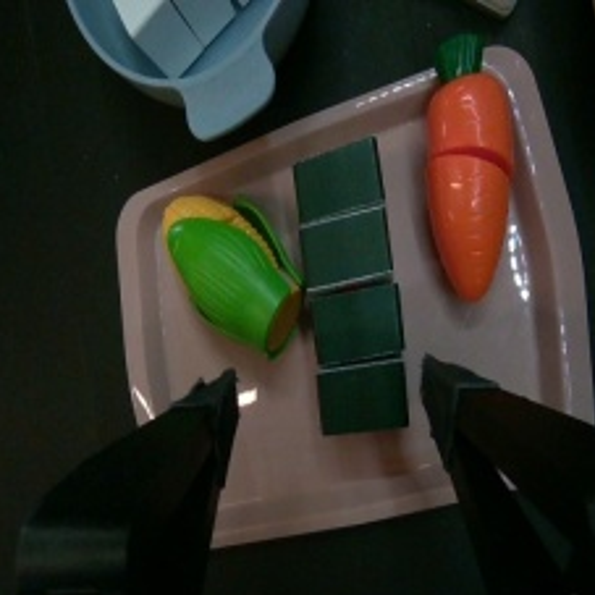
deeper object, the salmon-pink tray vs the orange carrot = The salmon-pink tray.
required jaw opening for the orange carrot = 3.4 cm.
